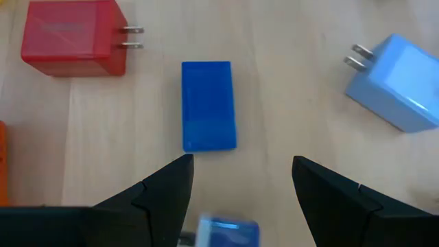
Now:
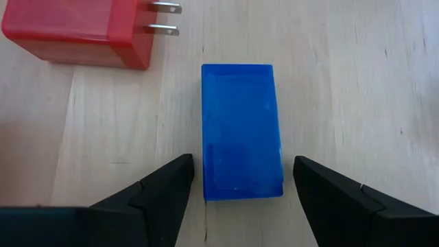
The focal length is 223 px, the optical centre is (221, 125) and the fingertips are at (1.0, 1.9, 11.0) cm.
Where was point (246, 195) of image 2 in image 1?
[213, 149]
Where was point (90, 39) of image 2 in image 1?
[81, 57]
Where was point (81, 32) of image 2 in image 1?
[74, 53]
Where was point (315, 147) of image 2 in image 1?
[253, 117]
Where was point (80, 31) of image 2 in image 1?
[73, 53]
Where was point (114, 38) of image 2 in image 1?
[98, 54]
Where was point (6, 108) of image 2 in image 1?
[23, 113]
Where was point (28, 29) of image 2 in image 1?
[37, 54]
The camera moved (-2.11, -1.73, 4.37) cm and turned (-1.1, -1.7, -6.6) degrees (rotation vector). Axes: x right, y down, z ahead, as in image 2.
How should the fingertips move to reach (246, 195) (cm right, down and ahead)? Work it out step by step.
Match in image 1: (213, 149)
Lens distortion: small
With the camera's turn undone = (213, 149) rotated by (1.1, 1.7, 6.6) degrees = (217, 144)
Disparity in y = 144 − 195 = -51 px
Pixels from centre = 144 − 125 = 19 px
Depth = (focal length × move down − pixels from centre × move ahead) / disparity = (223 × (-1.73) − 19 × 4.37) / (-51) = (-385.79 − 83.03) / (-51) = -468.82 / (-51) = 9.2 cm
Right of the camera = (x − centre x) × depth / focal length = (246 − 221) × 9.2 / 223 = 1.0 cm
Down from the camera = (y − centre y) × depth / focal length = (195 − 125) × 9.2 / 223 = 2.9 cm
Offset = (right, down, depth) − fingertips = (1.0, 2.9, 9.2) − (1.0, 1.9, 11.0) = (0.0, 1.0, -1.8) cm
Between the fingers? yes
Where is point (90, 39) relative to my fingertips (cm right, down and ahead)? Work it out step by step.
Match in image 1: (81, 57)
Lens distortion: small
With the camera's turn undone = (81, 57) rotated by (1.1, 1.7, 6.6) degrees = (98, 38)
Disparity in x = 98 − 90 = 8 px, too small to triangulate
Depth by eye ≈ 9.4 cm
Right of the camera = (x − centre x) × depth / focal length = (90 − 221) × 9.4 / 223 = -5.5 cm
Down from the camera = (y − centre y) × depth / focal length = (39 − 125) × 9.4 / 223 = -3.6 cm
Offset = (right, down, depth) − fingertips = (-5.5, -3.6, 9.4) − (1.0, 1.9, 11.0) = (-6.5, -5.5, -1.6) cm
Between the fingers? no
